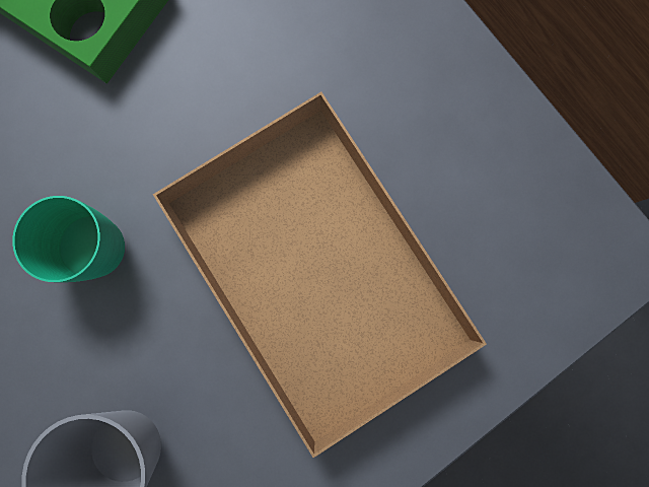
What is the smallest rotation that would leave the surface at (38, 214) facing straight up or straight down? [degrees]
88°.
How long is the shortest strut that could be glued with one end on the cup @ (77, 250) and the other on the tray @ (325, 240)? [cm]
4cm.
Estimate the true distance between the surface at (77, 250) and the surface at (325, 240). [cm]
22cm.
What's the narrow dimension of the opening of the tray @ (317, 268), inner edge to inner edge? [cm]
16cm.
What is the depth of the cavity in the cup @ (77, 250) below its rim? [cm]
6cm.
